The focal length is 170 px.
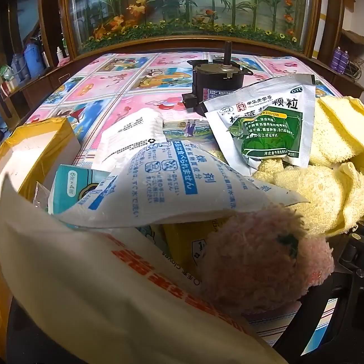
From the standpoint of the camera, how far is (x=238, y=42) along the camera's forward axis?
2.652ft

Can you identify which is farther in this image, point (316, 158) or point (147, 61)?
point (147, 61)

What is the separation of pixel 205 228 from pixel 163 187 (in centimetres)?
2.8

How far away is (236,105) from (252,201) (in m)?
0.083

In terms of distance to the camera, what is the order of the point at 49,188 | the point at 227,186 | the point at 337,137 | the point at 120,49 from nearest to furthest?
the point at 227,186
the point at 337,137
the point at 49,188
the point at 120,49

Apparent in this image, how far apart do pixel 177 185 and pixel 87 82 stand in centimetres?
39.9

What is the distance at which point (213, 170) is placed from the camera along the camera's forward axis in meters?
0.072

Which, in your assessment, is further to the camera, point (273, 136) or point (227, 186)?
point (273, 136)

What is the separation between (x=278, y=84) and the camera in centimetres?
9.4

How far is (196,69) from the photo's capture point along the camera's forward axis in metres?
0.156

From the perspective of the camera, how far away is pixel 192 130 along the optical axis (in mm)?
163

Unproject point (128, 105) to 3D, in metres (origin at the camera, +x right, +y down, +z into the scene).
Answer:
(-0.077, -0.108, 0.219)

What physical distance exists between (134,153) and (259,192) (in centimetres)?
10.7

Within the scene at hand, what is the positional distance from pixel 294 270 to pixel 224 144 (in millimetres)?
96

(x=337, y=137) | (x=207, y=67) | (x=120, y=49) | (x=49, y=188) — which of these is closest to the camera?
(x=337, y=137)

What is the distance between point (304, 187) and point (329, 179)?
28 mm

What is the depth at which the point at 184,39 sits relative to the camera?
2.738 ft

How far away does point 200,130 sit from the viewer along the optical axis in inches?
6.38

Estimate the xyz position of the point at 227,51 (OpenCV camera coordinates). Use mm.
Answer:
(45, -140, 140)

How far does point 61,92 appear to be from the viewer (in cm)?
28.7

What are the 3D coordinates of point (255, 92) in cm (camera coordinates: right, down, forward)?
(5.2, -6.5, 10.5)

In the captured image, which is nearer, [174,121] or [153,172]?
[153,172]

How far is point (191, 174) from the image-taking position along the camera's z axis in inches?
2.76
